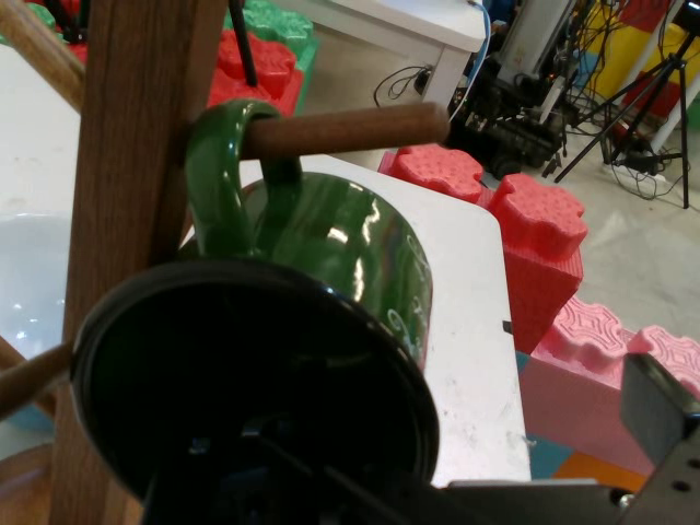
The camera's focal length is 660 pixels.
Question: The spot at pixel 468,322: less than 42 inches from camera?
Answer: yes

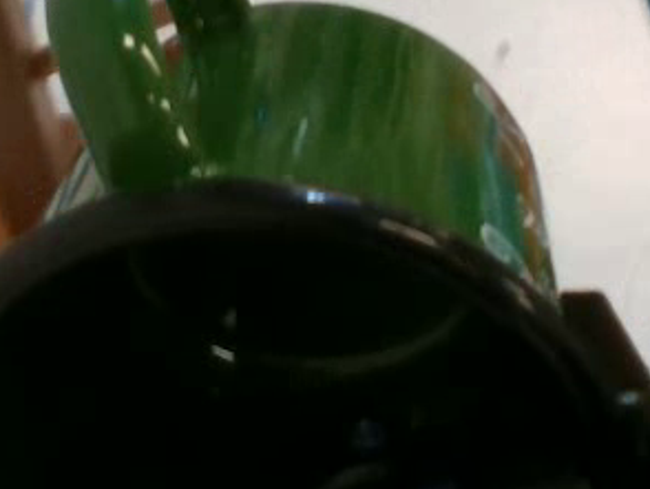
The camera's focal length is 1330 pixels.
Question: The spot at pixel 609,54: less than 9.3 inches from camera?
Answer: no

